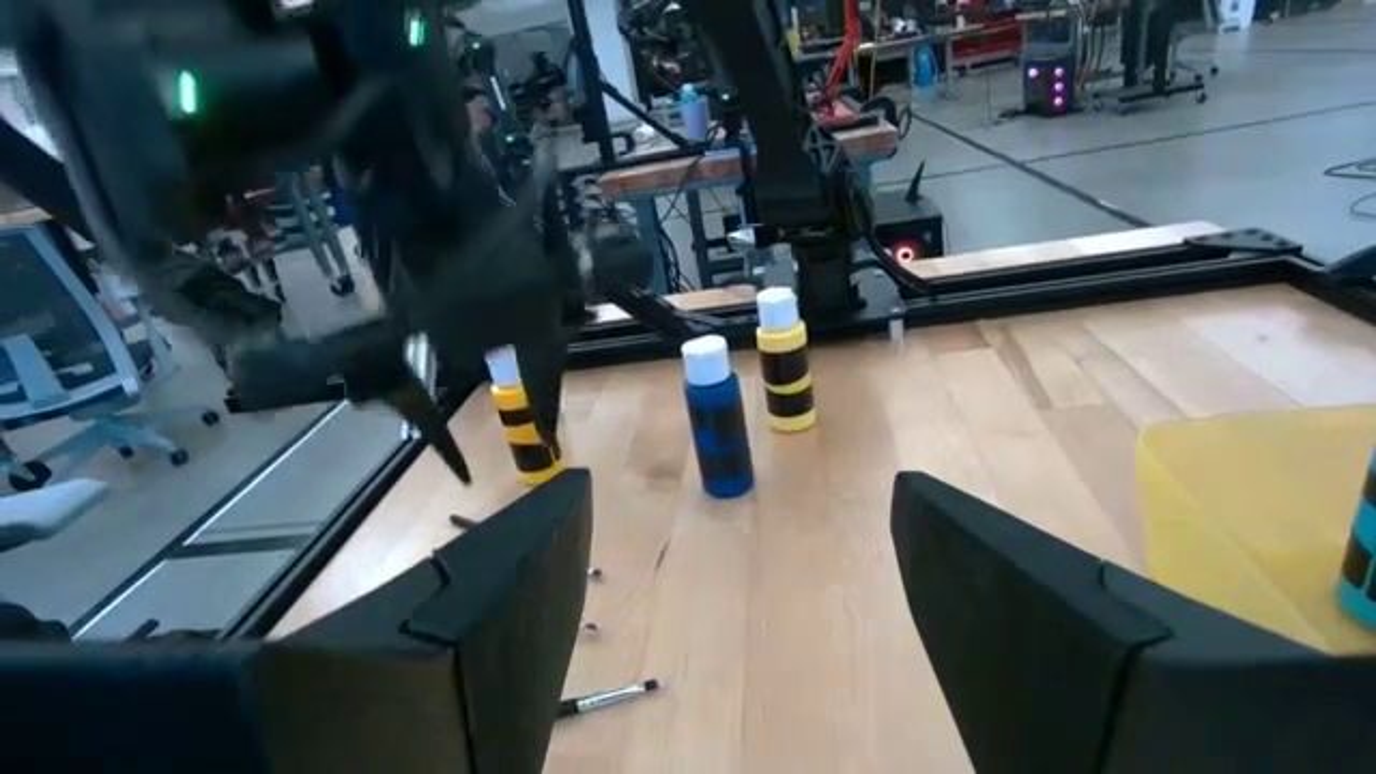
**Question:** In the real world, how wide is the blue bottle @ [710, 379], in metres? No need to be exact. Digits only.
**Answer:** 0.03

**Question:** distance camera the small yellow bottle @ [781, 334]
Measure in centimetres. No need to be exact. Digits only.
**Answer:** 47

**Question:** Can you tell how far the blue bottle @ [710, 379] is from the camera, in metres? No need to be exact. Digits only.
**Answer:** 0.41

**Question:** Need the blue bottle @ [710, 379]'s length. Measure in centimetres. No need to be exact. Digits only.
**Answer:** 10

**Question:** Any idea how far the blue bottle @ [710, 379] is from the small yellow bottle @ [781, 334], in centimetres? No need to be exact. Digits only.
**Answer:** 8

